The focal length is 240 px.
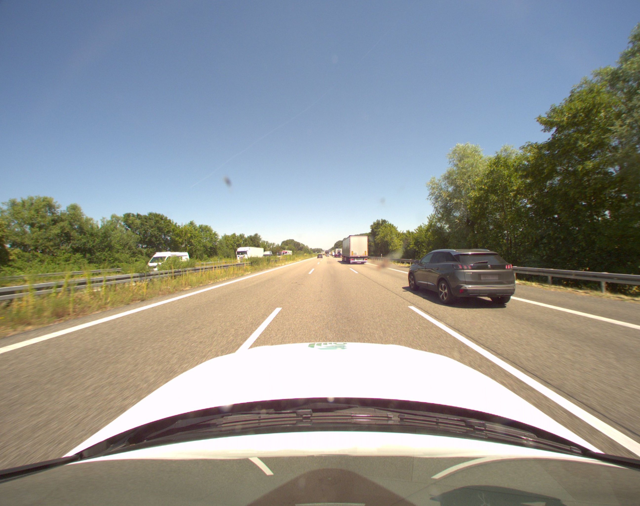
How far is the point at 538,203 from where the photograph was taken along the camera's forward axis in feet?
48.8

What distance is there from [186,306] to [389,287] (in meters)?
7.59

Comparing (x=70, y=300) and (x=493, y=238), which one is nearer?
(x=70, y=300)

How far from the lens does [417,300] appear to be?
299 inches

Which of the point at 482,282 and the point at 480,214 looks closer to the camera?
the point at 482,282

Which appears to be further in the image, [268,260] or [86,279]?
[268,260]

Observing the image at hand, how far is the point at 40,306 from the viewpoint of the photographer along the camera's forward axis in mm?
5842

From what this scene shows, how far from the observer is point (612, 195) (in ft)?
39.9

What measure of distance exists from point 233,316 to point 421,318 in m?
4.47

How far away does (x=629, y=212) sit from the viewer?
1024 centimetres

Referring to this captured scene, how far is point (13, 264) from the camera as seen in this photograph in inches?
903

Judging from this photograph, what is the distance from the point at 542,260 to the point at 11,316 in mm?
21550

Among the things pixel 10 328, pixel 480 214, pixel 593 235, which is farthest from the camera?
pixel 480 214

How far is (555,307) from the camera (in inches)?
256

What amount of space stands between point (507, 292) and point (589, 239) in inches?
426

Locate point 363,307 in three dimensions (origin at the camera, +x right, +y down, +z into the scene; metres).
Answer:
(1.08, 1.55, 6.66)

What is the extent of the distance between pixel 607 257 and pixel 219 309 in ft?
53.3

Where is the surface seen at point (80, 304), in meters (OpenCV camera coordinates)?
(-6.80, 1.44, 6.67)

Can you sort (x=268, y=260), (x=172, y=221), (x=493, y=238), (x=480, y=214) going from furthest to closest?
1. (x=172, y=221)
2. (x=268, y=260)
3. (x=480, y=214)
4. (x=493, y=238)

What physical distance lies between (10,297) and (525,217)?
897 inches

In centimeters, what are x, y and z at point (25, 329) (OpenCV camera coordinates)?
(-636, 164, 509)

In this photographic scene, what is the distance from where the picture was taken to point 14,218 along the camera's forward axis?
1012 inches

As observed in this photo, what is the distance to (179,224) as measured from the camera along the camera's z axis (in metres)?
53.2
